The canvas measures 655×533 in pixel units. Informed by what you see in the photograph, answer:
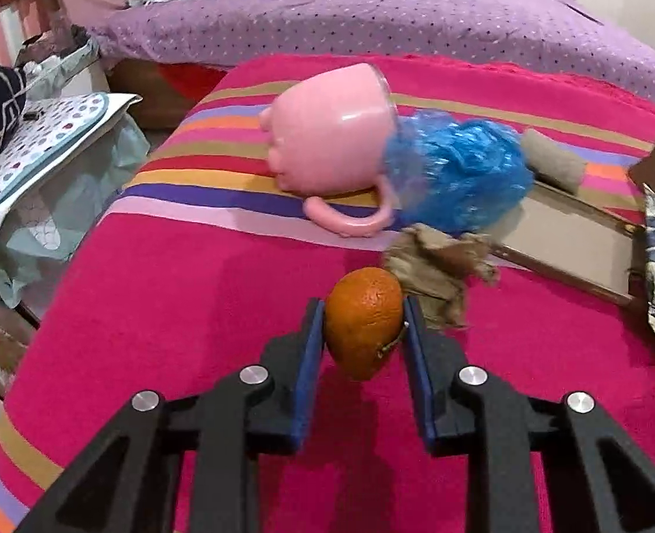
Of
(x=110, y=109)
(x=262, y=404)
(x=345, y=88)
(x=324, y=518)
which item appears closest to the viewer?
(x=262, y=404)

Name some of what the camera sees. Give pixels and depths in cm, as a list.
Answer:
- tipped pink cup (326, 141): 18.2 cm
- striped pink blanket (187, 315): 17.4 cm
- blue plastic bag (462, 169): 15.9 cm

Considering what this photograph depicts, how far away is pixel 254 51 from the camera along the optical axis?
873mm

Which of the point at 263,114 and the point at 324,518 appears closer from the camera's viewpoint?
the point at 324,518

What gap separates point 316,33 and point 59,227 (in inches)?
30.08

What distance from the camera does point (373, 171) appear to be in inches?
7.68

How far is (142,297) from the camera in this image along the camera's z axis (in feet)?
0.59

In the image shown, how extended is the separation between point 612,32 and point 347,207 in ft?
4.12

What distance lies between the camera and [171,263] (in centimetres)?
19.5

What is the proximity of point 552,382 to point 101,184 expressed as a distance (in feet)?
2.16

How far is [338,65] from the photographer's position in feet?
1.07

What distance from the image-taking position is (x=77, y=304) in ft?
0.58

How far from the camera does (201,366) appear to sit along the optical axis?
15.6 cm

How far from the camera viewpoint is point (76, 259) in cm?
21.0

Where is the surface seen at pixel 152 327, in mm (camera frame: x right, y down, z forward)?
(-90, 33, 169)

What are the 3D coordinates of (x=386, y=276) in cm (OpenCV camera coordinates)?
(1.9, 0.3, 11.5)

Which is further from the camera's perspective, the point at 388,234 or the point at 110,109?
the point at 110,109
